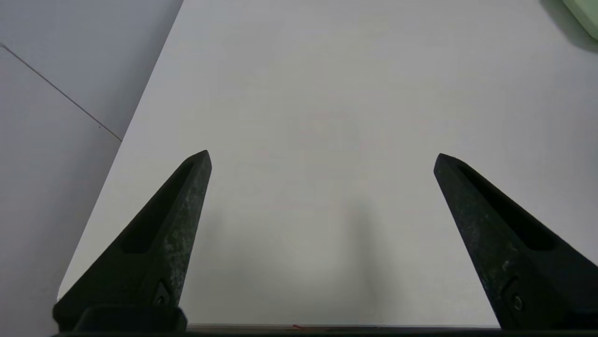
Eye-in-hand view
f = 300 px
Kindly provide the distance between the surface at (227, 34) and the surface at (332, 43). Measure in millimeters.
148

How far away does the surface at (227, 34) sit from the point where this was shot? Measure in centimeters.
37.8

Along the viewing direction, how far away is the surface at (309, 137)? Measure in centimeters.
25.2

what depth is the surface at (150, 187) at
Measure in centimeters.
27.1

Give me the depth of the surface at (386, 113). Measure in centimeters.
24.3

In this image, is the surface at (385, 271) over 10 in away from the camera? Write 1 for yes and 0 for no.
0

